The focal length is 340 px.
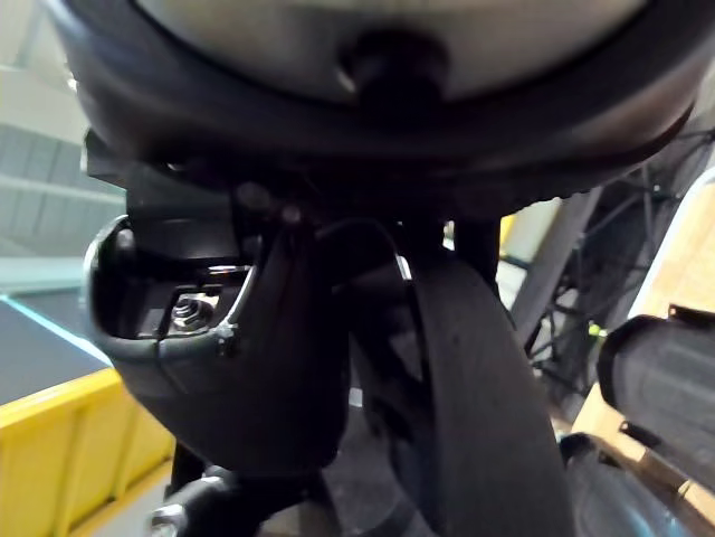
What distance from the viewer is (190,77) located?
0.170 ft

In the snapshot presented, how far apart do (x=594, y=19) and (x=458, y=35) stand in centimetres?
2.0

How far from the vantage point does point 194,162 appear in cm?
6.0

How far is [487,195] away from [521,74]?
0.066 ft

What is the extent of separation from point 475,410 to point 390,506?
1.98 inches

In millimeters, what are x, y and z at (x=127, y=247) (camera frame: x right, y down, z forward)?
(-46, -5, 66)

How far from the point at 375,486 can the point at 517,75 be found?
0.313 feet

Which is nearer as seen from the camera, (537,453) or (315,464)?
(537,453)

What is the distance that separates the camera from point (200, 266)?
0.215 feet

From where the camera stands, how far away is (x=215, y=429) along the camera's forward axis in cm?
6.3

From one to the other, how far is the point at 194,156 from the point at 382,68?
0.115 ft

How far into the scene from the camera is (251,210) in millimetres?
63

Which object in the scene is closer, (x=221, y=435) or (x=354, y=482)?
(x=221, y=435)

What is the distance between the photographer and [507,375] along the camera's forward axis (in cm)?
6.0

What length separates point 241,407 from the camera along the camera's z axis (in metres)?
0.06

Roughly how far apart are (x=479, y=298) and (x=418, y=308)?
0.48 inches

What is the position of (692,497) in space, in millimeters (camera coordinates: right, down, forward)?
(263, 179, 263)

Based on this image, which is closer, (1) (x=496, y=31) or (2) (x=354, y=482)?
(1) (x=496, y=31)

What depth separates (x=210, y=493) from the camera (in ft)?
0.30

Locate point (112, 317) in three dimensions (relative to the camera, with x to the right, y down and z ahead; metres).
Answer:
(-0.045, 0.008, 0.060)

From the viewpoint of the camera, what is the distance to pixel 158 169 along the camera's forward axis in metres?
0.06
